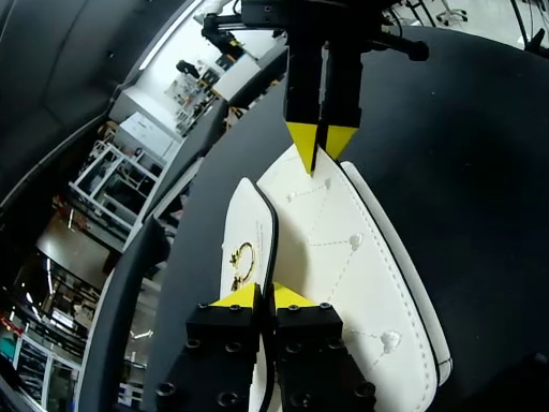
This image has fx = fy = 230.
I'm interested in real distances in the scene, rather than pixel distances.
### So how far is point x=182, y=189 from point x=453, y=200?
About 1.32 meters.

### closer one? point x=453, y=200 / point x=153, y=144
Point x=453, y=200.

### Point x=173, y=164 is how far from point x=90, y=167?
About 2.92 meters.

